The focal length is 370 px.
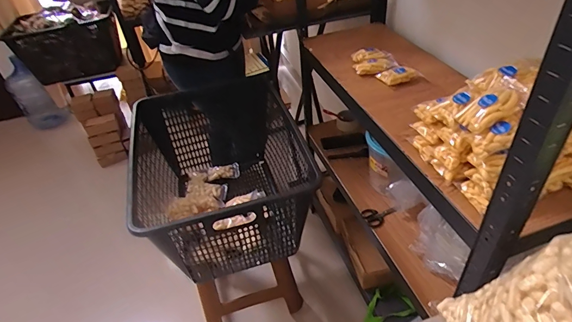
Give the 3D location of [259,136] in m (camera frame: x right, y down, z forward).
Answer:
(-0.101, -0.092, 1.399)

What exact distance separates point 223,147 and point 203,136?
9.9cm

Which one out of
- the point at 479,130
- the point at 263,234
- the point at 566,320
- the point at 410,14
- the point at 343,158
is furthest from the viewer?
the point at 343,158

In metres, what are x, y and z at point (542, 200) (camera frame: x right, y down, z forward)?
(0.424, 0.065, 0.605)

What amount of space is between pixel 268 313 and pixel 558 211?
1.049 m

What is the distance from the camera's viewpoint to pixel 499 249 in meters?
0.565

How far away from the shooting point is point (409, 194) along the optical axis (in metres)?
1.075

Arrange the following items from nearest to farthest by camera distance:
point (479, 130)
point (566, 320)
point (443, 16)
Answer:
point (566, 320)
point (479, 130)
point (443, 16)

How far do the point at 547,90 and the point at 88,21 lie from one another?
91.92 inches

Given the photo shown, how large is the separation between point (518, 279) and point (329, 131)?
3.540ft

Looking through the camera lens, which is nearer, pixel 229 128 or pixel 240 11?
pixel 240 11

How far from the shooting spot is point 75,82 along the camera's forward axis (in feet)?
7.760

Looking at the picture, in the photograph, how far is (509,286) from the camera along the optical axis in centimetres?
42.9

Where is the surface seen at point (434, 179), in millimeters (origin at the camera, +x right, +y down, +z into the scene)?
(278, 35, 688)

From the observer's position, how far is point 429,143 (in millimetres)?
721

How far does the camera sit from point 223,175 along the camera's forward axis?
1290mm

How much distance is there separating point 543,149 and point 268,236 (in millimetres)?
619

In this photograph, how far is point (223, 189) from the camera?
123.4 centimetres

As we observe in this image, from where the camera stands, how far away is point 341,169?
135.5 centimetres

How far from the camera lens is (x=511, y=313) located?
403 mm

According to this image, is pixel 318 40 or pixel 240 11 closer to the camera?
pixel 240 11

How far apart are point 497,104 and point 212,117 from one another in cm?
90.9

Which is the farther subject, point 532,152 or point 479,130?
point 479,130
